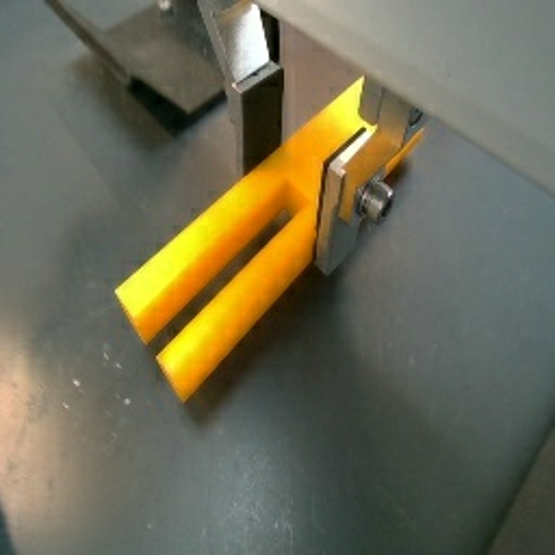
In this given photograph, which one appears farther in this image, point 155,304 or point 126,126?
point 126,126

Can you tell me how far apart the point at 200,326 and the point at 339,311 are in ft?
0.196

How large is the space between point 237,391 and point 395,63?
0.100 m

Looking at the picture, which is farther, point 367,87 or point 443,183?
point 443,183

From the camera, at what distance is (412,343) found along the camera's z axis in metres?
0.135

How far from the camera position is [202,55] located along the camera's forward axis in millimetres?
233

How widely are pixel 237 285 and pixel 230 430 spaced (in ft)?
0.133

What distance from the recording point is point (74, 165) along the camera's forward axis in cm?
20.1

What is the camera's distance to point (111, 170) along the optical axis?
0.645ft

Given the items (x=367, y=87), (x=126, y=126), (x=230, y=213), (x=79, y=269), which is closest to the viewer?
(x=367, y=87)

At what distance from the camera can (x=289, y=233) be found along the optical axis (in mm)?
132

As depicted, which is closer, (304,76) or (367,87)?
(367,87)

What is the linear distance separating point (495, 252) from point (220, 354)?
0.127 meters

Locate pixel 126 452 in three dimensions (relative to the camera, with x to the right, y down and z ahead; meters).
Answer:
(-0.053, 0.048, 0.125)

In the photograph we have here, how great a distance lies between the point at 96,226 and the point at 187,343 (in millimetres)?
96

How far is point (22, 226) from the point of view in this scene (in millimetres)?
181

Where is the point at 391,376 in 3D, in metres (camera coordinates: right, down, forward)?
(0.046, 0.028, 0.130)

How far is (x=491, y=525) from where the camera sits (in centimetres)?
10.6

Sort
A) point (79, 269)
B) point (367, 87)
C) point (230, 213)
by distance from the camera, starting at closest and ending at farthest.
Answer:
point (367, 87) < point (230, 213) < point (79, 269)

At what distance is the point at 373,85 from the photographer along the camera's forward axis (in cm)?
10.4

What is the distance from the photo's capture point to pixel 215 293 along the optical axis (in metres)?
0.152

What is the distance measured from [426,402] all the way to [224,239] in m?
0.089

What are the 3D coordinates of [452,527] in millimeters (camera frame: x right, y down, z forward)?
(57, 59, 107)
